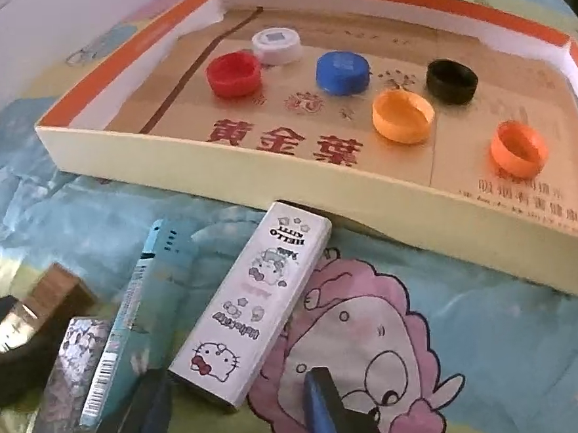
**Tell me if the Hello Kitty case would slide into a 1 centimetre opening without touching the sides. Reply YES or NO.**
NO

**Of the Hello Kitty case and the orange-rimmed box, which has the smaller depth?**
The Hello Kitty case

